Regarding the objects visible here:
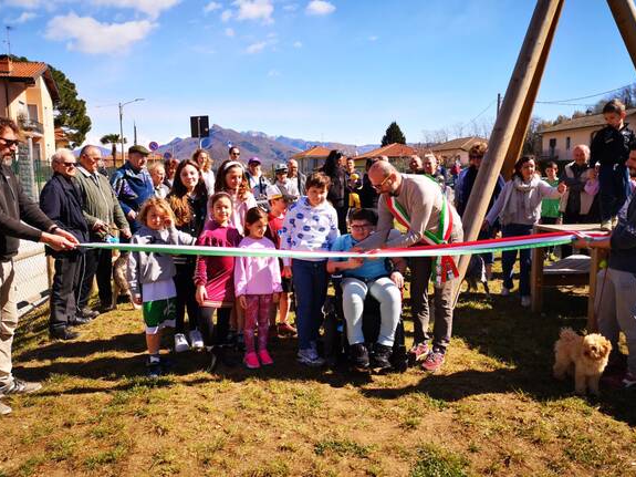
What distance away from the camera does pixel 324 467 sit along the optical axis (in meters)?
2.90

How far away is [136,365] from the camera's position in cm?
453

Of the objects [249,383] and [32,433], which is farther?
[249,383]

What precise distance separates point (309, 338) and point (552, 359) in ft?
8.15

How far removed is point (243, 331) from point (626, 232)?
3554 mm

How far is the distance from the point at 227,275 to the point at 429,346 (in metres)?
2.26

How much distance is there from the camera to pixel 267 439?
3222 mm

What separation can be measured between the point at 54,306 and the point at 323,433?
386 centimetres

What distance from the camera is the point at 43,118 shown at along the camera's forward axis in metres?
44.0

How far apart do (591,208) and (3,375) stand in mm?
7874

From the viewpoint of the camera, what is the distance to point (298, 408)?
12.0ft

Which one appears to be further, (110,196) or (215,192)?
(110,196)

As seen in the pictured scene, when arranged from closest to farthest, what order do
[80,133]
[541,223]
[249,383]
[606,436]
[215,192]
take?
[606,436] → [249,383] → [215,192] → [541,223] → [80,133]

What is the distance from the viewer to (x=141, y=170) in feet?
21.3

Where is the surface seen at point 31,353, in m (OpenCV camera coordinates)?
(-3.14, 1.26, 4.89)

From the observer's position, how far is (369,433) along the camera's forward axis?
331 cm

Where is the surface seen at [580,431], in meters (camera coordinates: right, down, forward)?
(1.91, 1.40, 3.30)

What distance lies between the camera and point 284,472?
2853 millimetres

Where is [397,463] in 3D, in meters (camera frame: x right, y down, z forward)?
(0.52, 1.47, 2.96)

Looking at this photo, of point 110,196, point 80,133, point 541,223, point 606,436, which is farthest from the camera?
point 80,133

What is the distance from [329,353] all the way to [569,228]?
3338 mm

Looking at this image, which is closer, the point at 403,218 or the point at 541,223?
the point at 403,218

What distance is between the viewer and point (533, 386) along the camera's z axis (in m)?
4.02
